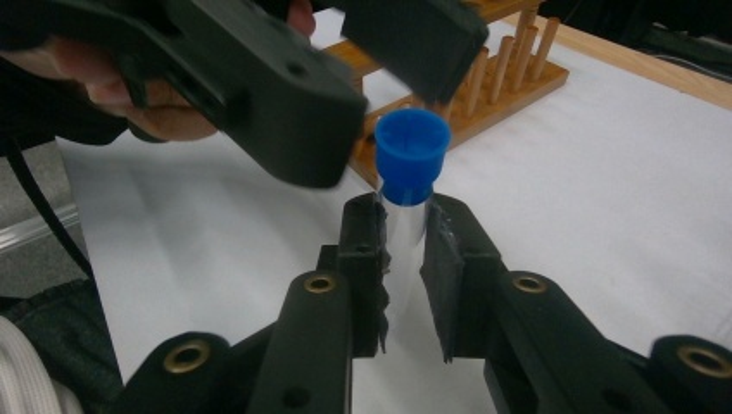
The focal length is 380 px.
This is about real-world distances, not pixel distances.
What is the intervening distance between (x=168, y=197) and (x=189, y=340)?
0.841 feet

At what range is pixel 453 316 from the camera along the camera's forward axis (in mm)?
76

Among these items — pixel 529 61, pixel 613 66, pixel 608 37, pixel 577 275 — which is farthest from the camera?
pixel 608 37

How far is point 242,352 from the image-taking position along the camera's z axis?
6.4 cm

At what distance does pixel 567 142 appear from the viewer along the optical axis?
31.4cm

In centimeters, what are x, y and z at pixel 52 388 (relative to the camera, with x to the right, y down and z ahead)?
(-18.8, 11.0, 22.4)

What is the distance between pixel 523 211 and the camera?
0.265 meters

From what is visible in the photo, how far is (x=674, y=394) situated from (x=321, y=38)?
1.570 feet

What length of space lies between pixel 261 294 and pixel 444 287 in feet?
0.560

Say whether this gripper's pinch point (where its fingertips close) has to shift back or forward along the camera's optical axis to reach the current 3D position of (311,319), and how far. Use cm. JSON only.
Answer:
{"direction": "back", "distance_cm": 5.2}

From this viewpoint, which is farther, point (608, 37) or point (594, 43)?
point (608, 37)

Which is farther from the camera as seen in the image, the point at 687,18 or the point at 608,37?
the point at 687,18

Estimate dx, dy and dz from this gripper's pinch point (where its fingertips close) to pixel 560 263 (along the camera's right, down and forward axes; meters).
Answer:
(0.114, 0.029, 0.123)

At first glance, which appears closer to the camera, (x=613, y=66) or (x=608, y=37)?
(x=613, y=66)

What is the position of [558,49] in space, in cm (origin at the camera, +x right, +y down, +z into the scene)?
(21.9, -17.9, 42.3)

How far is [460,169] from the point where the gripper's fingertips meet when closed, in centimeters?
19.7

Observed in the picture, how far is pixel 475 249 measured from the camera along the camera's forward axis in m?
0.073

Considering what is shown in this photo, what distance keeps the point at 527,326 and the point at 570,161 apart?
0.926 feet

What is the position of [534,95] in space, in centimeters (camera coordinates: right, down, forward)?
(15.6, -10.3, 34.6)

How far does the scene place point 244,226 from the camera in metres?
0.262

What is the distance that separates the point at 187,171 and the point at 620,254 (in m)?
0.320

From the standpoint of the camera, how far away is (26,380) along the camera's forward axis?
0.224m

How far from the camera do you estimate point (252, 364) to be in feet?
0.209

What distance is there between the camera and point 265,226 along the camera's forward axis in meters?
0.262

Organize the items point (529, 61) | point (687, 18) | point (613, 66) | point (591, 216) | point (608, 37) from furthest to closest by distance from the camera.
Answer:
point (687, 18) → point (608, 37) → point (613, 66) → point (529, 61) → point (591, 216)

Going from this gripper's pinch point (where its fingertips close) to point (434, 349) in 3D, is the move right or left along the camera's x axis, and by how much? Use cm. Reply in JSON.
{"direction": "right", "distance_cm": 2.8}
